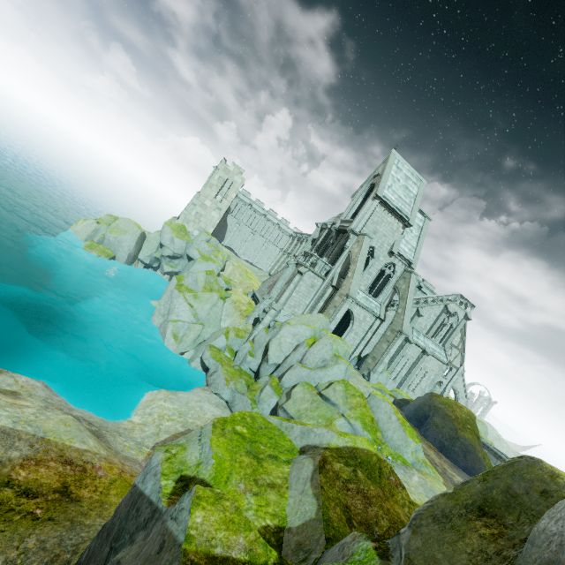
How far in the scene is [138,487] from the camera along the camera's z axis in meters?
5.16

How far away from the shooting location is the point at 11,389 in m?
12.1

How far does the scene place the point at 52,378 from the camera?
57.3 feet

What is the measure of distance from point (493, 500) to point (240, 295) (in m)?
32.2

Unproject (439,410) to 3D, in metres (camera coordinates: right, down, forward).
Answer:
(11.78, 9.66, 21.23)

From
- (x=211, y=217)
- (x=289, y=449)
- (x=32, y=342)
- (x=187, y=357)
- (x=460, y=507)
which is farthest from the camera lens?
(x=211, y=217)

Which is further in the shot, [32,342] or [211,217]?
[211,217]

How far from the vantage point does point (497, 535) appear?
8.98 feet

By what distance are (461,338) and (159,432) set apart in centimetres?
4058

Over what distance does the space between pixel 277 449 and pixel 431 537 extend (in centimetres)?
370

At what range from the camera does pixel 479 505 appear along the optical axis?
301 cm

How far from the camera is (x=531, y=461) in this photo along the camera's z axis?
3207mm

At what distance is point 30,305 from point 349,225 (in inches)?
1196

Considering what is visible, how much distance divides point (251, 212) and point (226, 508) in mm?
60618

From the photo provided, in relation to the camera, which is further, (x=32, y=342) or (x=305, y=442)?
(x=32, y=342)

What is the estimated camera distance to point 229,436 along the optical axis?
574 centimetres

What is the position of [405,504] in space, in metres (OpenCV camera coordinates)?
(2.32, 4.19, 5.33)

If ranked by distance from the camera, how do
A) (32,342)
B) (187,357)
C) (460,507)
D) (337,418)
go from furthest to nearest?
(187,357) > (32,342) > (337,418) > (460,507)

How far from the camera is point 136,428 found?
50.1 feet

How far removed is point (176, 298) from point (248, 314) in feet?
26.4

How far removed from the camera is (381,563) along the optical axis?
295 centimetres

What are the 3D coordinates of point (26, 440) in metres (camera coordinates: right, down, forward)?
(-7.14, 4.39, 7.87)

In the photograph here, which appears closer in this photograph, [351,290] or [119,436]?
[119,436]
